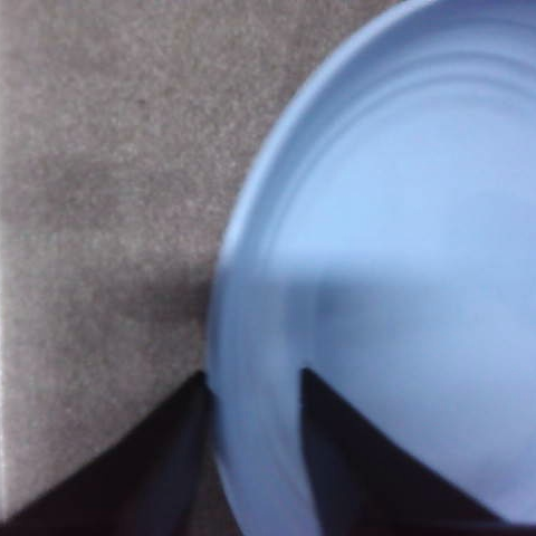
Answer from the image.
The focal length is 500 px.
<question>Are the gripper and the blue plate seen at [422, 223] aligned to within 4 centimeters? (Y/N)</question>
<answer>N.</answer>
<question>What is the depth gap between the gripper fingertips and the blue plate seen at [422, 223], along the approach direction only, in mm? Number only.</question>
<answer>26</answer>
